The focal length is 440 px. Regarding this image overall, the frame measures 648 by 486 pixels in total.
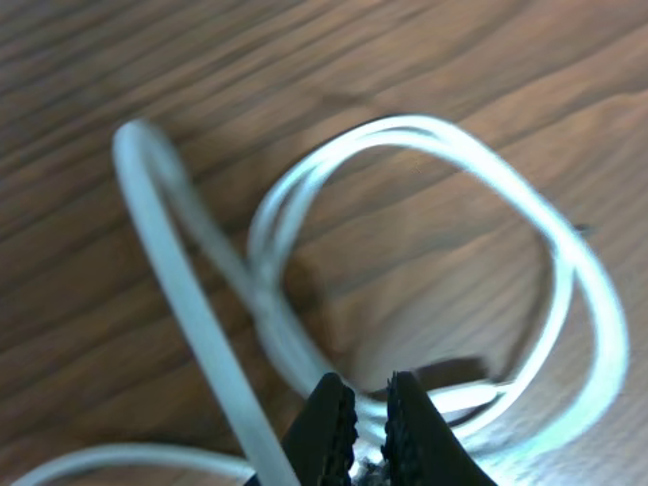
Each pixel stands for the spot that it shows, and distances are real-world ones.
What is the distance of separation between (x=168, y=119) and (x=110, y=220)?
0.104ft

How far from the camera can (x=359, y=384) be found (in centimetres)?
12.2

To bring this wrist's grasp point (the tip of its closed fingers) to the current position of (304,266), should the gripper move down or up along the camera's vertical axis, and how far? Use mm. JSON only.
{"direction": "up", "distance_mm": 27}

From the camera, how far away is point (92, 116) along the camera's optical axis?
4.91 inches

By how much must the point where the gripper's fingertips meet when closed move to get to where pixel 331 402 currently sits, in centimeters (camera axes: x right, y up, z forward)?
(-0.7, 0.4, -1.3)

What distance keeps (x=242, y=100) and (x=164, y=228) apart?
0.042m

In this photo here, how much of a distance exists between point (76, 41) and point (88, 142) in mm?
29

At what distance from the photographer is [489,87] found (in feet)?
0.439

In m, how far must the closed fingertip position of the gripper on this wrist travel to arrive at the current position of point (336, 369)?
0.028

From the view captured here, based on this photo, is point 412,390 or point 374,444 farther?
point 374,444

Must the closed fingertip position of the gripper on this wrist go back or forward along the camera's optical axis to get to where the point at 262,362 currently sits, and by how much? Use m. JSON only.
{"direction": "forward", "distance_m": 0.026}

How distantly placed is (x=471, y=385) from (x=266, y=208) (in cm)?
7.8

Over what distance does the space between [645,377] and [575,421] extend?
0.028 meters

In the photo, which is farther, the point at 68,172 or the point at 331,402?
the point at 68,172

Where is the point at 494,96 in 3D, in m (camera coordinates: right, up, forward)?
(0.054, 0.046, 0.134)

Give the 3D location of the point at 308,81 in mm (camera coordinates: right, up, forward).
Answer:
(-4, 47, 130)

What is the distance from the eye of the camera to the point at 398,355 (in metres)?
0.124

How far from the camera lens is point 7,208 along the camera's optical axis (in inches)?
4.77

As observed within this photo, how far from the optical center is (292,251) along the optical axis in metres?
0.125

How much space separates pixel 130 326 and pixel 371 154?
0.266 feet

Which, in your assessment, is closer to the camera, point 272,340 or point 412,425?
point 412,425

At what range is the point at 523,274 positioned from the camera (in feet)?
0.422

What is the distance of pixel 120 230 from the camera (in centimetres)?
12.2

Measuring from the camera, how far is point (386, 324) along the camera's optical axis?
12.5cm

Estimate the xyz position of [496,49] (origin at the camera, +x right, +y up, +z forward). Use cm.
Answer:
(5.5, 6.2, 13.5)
